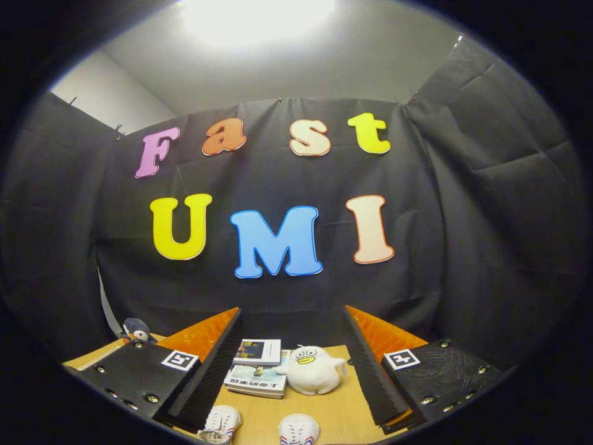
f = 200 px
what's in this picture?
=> A fisheye view past two black-and-orange gripper fingers shows a table with plush toys, books and white shoes, in front of a black curtain with colorful letters reading "Fast UMI".
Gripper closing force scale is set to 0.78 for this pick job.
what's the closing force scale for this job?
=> The closing force scale is set to 0.78.
Give the 3D distance separating the yellow beak at 305,360 and point 286,229.
=> 55.6 cm.
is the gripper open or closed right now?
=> Open
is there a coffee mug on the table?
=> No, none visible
What's the distance to the small dark blue plush toy at 138,330 from the camera position?
=> 42.3 cm.
distance from camera to the yellow beak at 305,360?
=> 41.5 cm.
